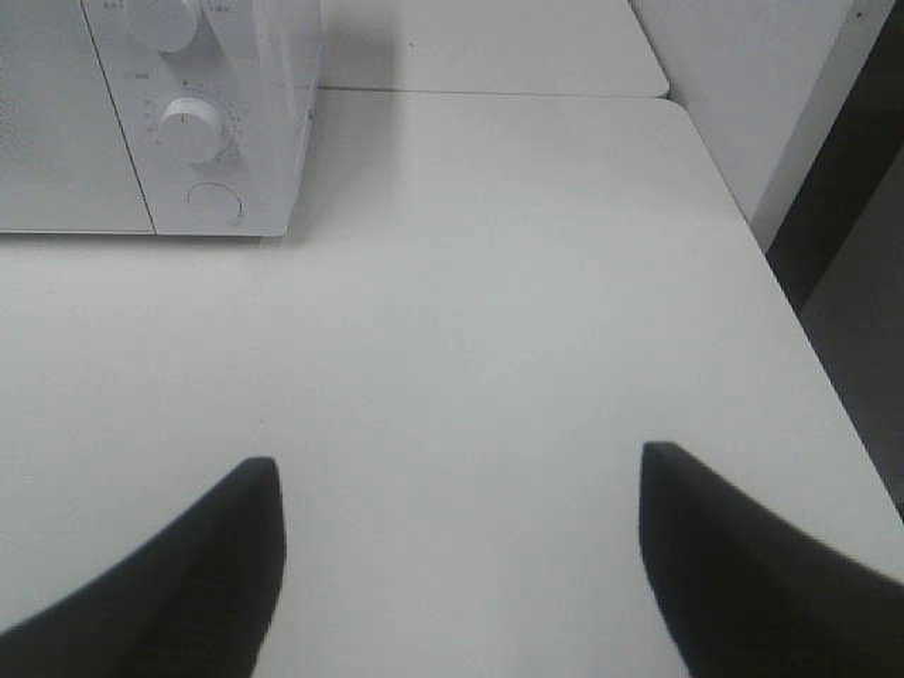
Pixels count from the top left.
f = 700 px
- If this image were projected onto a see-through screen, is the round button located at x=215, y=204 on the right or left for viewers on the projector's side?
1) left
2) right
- 1) left
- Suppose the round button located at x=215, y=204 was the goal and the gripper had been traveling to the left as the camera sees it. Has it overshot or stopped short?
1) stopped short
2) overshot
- 1) stopped short
